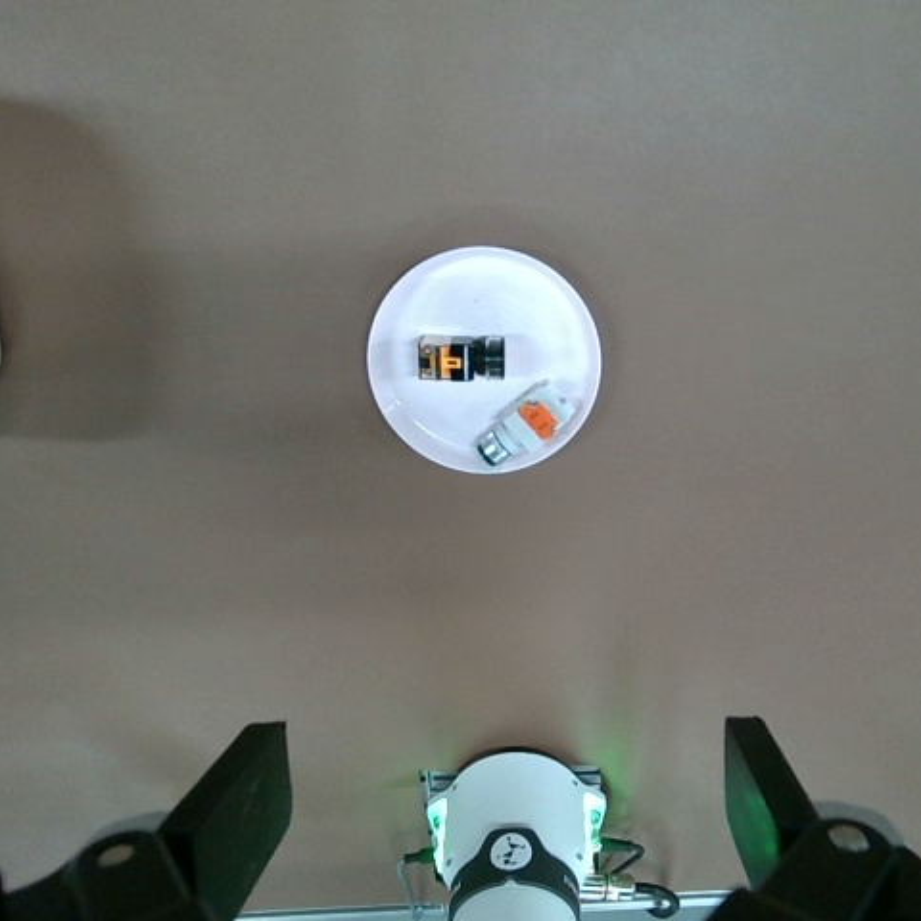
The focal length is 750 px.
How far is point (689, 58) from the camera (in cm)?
52.6
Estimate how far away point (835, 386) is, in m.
0.623
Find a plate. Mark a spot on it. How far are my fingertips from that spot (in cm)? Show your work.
Where the fingertips would meet: pixel (506, 734), depth ≈ 16.4 cm
Plate: pixel (476, 288), depth ≈ 57.8 cm
Forward = object depth - fingertip depth = 57.8 - 16.4 = 41.4 cm
Right of the fingertips ≈ -5.0 cm
Down from the fingertips ≈ -19.6 cm
Total distance = √(forward² + right² + down²) = √(41.4² + (-5.0)² + (-19.6)²) = 46.1 cm
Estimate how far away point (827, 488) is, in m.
0.659
